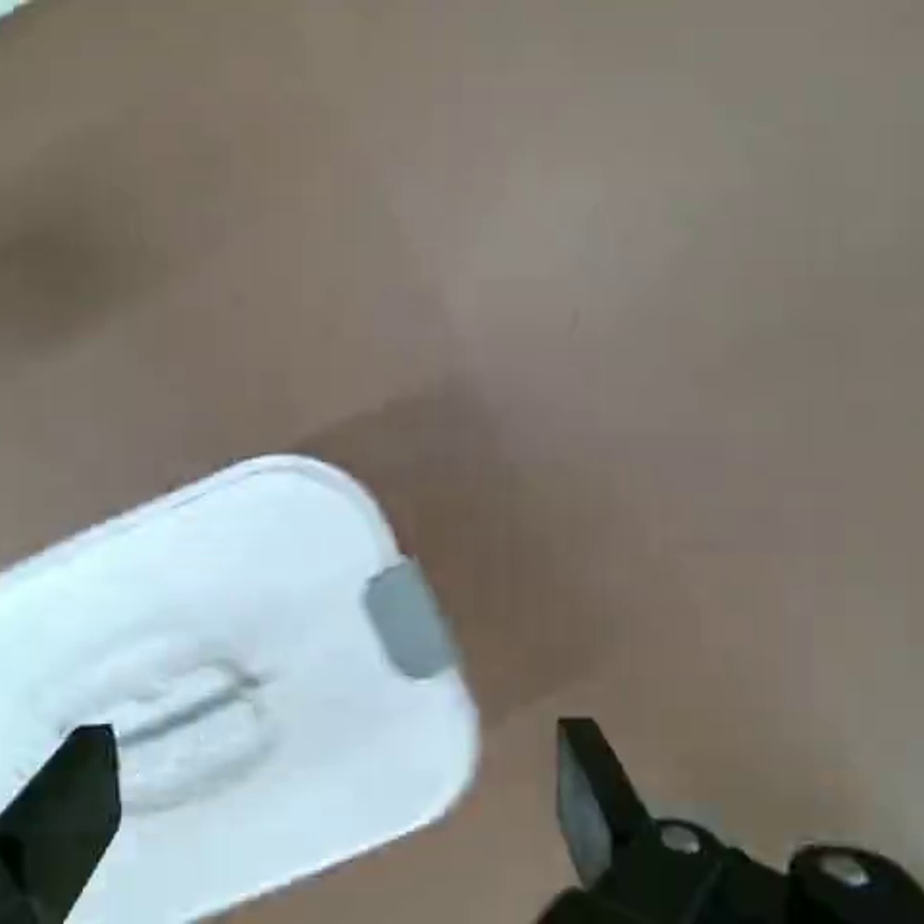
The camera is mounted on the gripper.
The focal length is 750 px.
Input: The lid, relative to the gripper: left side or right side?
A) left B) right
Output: A) left
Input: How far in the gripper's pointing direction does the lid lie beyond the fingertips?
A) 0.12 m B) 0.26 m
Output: B) 0.26 m
